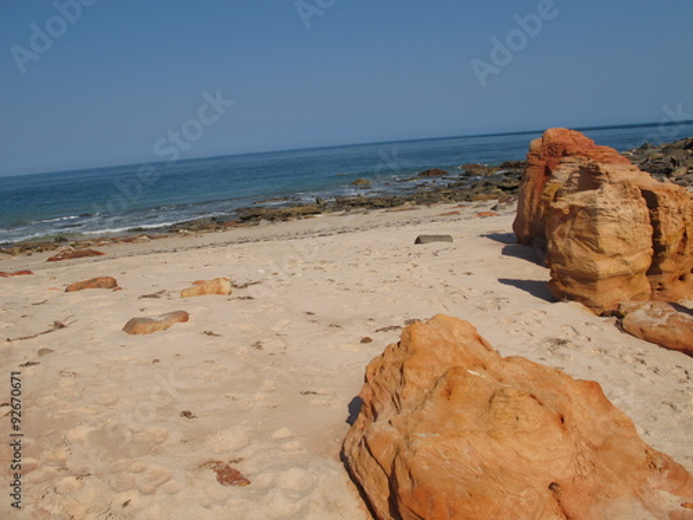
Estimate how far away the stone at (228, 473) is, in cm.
287.9
